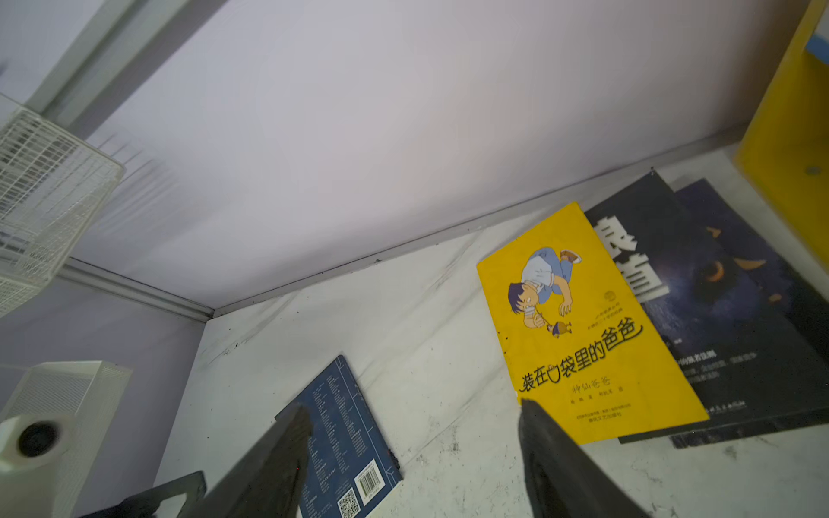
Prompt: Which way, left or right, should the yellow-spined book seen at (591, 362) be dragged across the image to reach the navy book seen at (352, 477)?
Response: left

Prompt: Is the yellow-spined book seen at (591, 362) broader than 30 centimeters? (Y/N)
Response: N.

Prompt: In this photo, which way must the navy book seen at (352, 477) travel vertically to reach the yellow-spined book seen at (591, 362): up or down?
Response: up

